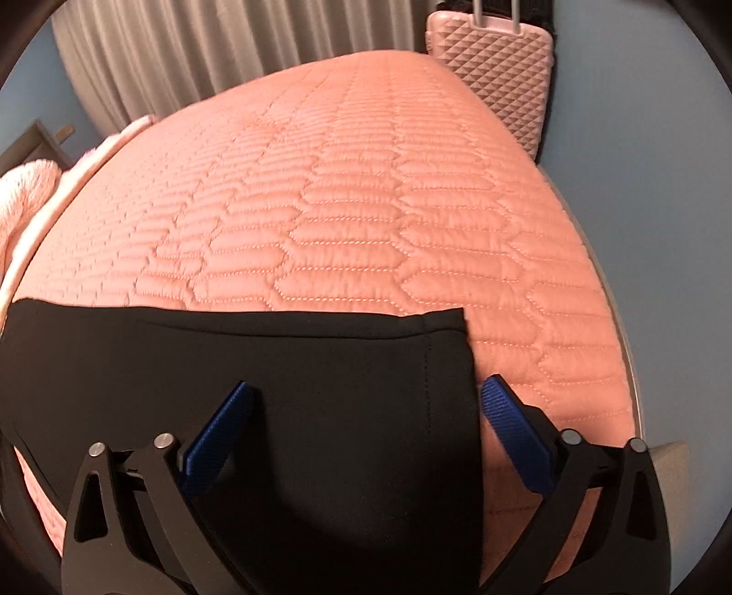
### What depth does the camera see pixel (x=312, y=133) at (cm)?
Close to 24.7 cm.

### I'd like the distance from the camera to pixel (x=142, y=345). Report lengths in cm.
Around 12.6 cm.

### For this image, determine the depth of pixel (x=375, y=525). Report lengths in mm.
Somewhere near 75 mm.

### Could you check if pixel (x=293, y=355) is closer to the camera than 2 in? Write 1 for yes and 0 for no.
0

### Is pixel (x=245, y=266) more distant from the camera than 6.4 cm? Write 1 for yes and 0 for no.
1

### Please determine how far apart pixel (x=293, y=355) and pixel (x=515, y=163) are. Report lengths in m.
Looks like 0.212 m.

